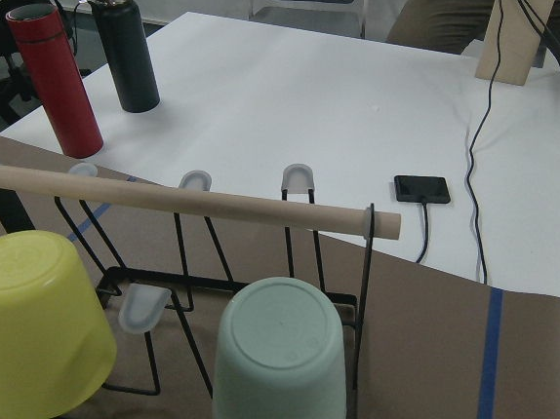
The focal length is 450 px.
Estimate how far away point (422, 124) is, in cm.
78.9
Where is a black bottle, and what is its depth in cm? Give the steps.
Location: (126, 44)
Endpoints: (103, 48), (145, 34)
Size in the image = √((145 - 103)² + (48 - 34)²) = 44 px
Real size ≈ 7.1 cm
Depth = focal length × real size / size in the image = 450 × 7.1 / 44 = 72.6 cm
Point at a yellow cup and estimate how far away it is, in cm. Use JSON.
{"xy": [38, 332], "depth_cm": 22.7}
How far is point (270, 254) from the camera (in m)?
0.441
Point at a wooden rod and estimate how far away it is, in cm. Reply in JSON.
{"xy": [192, 201], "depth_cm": 24.2}
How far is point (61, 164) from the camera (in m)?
0.549
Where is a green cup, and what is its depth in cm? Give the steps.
Location: (281, 351)
Endpoints: (218, 347), (343, 347)
Size in the image = 343 - 218 = 125 px
Real size ≈ 5.7 cm
Depth = focal length × real size / size in the image = 450 × 5.7 / 125 = 20.5 cm
